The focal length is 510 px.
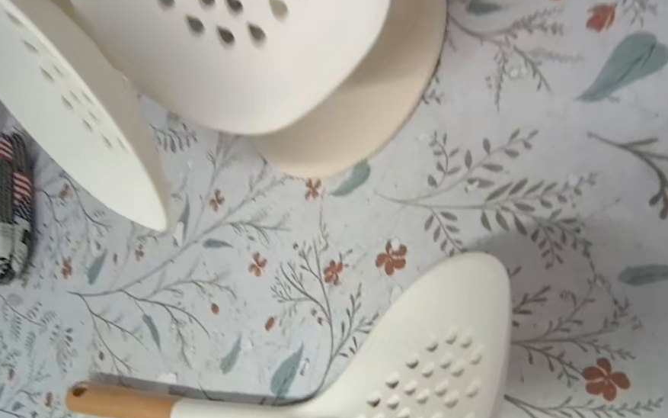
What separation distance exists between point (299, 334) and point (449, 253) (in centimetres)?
9.4

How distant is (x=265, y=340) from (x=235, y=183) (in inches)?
4.04

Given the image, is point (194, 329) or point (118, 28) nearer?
point (118, 28)

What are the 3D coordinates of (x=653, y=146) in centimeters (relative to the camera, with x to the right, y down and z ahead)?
(12.1, -2.1, 19.8)

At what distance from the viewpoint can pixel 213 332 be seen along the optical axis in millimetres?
316

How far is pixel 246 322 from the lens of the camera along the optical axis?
30.1 cm

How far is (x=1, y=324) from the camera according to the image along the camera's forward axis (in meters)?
0.50

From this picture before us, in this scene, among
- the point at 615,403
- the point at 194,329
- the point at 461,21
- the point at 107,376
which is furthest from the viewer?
the point at 107,376

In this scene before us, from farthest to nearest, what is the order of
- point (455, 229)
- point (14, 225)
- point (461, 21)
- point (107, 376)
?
point (14, 225)
point (107, 376)
point (461, 21)
point (455, 229)

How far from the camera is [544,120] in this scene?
8.90 inches

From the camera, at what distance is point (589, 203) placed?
205 millimetres

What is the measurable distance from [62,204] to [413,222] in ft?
1.24

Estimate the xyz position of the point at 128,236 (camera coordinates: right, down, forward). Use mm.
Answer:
(-162, 22, 403)

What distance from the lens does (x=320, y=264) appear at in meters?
0.28

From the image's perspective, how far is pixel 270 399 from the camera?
10.82 inches

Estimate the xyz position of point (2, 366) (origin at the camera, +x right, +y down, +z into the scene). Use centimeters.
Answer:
(-32.2, 14.4, 48.3)

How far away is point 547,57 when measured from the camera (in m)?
0.23

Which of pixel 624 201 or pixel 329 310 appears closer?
pixel 624 201

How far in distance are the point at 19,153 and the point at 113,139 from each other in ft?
1.37

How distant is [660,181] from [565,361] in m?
0.07

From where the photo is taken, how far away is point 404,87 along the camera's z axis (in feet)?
0.90

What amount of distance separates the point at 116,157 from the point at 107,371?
227 mm
